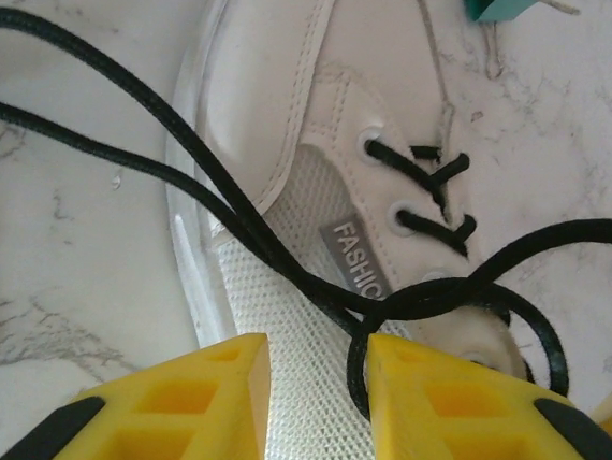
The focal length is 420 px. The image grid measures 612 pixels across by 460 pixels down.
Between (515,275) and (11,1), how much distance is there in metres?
0.285

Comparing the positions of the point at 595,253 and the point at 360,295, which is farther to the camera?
the point at 595,253

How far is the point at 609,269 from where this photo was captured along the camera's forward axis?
1.330 feet

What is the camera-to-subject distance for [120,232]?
0.118 m

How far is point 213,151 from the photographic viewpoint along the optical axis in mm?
104

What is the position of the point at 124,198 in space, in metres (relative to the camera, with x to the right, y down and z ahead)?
(-0.051, -0.009, 0.119)

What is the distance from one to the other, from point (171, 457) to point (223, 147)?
0.222ft

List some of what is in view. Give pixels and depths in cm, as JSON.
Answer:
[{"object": "little grey label", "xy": [357, 258], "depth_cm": 10.0}]

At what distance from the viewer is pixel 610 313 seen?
40.9 centimetres

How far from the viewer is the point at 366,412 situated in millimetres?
92

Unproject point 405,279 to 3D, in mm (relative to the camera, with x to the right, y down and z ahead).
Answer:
(24, 12, 102)

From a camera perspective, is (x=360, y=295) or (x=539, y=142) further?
(x=539, y=142)

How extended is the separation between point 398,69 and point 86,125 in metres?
0.087

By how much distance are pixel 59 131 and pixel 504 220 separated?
0.246m

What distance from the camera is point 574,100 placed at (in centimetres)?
34.1

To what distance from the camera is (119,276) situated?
0.118m

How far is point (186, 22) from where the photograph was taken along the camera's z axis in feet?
0.423

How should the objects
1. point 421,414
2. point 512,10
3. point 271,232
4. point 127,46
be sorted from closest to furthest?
1. point 421,414
2. point 271,232
3. point 127,46
4. point 512,10
